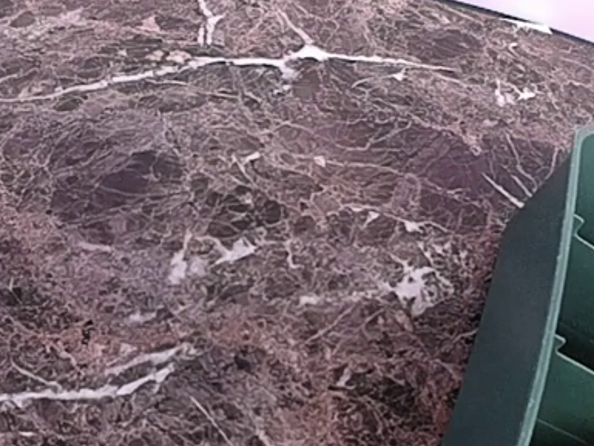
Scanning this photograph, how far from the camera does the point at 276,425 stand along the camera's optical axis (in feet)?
0.715

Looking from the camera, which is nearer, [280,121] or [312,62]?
[280,121]

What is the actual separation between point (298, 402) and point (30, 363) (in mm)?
121

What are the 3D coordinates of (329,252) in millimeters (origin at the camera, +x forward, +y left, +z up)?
(263, -16, -15)

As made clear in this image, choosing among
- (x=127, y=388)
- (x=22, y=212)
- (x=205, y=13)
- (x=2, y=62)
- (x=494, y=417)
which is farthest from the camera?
(x=205, y=13)

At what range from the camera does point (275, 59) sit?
1.047 ft

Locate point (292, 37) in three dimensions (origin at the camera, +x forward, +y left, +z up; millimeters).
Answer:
(332, 3, 121)

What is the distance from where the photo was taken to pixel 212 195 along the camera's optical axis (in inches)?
10.43

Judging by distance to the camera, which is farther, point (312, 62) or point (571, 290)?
point (312, 62)

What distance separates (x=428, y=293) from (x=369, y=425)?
75mm

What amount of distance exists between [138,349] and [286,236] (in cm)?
9.0

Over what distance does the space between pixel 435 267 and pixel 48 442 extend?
207mm

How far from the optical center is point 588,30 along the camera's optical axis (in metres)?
0.440

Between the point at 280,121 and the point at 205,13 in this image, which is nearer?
the point at 280,121

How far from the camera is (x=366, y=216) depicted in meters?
0.278

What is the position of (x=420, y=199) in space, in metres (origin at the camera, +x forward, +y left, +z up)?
(0.291, -0.069, 0.013)

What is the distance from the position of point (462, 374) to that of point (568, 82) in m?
0.274

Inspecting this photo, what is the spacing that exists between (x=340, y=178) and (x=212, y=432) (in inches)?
5.82

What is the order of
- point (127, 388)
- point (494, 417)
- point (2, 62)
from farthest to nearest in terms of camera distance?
point (2, 62), point (127, 388), point (494, 417)

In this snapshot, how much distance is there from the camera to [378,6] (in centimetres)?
36.8

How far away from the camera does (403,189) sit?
292mm

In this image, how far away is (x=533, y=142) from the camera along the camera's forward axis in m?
0.337

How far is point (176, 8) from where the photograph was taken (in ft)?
1.068
